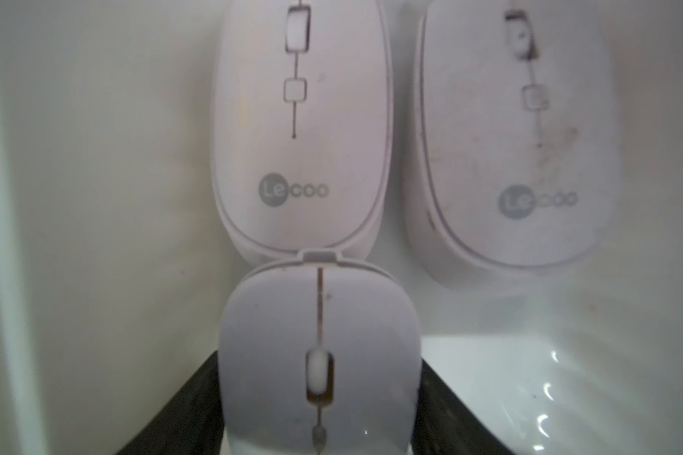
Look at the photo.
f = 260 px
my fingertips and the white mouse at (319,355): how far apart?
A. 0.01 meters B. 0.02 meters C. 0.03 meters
C
